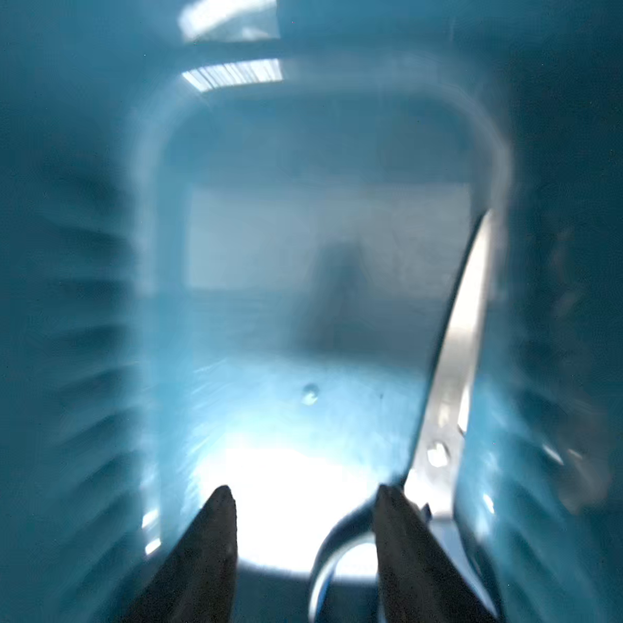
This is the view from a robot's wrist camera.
Seen from the wrist camera, the scissors at [452, 351] are offset from the fingertips by 4.9 centimetres right.
Aligning the claw with the storage box at [15, 324] in the end effector's frame takes 7.7 centimetres left and 4.4 centimetres up.
Relative to where the jaws point in the wrist view, the scissors at [452, 351] are 1.9 centimetres up.
